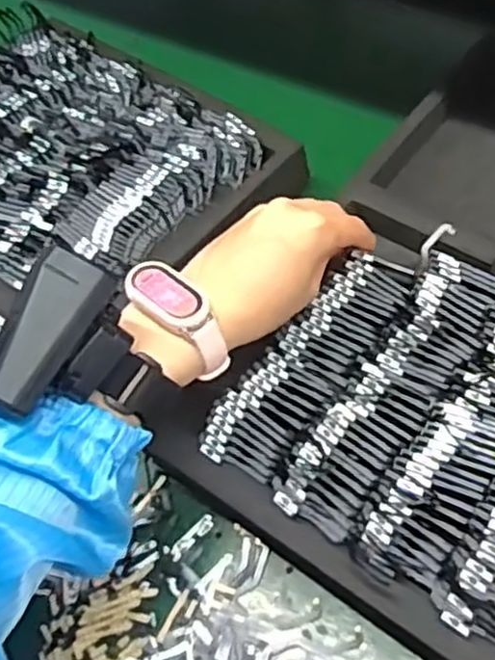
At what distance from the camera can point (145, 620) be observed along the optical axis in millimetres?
381

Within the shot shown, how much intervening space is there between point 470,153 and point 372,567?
31.6 cm

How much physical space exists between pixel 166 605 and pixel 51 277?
0.607ft

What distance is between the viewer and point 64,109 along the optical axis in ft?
1.824

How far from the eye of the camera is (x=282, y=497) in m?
0.355

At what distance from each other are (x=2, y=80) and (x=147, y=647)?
0.443m

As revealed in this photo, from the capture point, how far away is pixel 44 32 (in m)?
0.622

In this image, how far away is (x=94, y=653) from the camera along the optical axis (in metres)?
0.377

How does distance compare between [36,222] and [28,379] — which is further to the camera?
[36,222]

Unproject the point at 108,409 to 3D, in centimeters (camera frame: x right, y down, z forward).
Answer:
(-5.9, 3.4, 33.0)

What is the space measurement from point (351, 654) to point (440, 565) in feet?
0.218

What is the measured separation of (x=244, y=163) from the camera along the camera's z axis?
20.21 inches

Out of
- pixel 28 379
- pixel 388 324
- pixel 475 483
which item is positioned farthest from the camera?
pixel 388 324

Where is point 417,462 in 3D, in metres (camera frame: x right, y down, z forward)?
(0.089, 0.068, 0.352)

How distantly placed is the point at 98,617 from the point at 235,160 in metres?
0.306

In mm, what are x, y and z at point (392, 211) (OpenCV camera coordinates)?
(99, -80, 455)

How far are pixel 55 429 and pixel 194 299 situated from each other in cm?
8.5

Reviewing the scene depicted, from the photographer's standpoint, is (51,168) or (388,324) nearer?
(388,324)

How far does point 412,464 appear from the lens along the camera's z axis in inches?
13.85

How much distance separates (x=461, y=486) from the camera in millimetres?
345

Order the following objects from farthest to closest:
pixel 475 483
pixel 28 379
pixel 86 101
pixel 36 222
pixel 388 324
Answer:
pixel 86 101 → pixel 36 222 → pixel 388 324 → pixel 475 483 → pixel 28 379

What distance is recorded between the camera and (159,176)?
496mm
